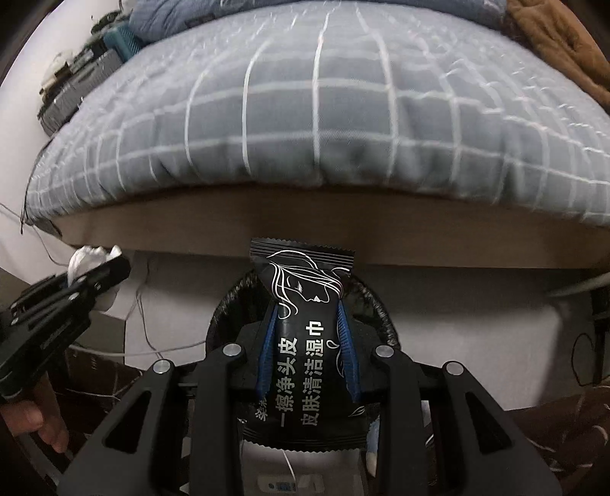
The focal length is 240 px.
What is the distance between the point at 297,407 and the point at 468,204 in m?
0.212

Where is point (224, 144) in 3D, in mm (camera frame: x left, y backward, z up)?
(60, -143, 72)

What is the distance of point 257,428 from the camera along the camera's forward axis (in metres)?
0.074

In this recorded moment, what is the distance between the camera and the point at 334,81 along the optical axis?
0.122 metres

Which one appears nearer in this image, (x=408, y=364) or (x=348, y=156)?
(x=408, y=364)

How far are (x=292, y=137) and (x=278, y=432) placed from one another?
0.512ft

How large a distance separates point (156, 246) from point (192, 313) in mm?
301

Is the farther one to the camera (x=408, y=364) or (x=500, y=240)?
(x=500, y=240)

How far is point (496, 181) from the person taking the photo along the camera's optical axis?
128 mm

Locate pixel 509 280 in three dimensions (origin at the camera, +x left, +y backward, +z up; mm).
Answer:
(-594, -511, -94)

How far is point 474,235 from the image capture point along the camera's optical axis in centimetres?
22.8

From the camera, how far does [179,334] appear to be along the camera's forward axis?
587mm

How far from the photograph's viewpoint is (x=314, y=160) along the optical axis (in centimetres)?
14.0

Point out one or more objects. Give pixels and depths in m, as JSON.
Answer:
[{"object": "black wet-wipe packet", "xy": [305, 343], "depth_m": 0.098}]

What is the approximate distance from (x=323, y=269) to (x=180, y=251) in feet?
1.149

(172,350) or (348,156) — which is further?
(172,350)

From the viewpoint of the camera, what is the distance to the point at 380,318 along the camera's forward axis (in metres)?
0.306

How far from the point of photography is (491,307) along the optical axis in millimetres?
497
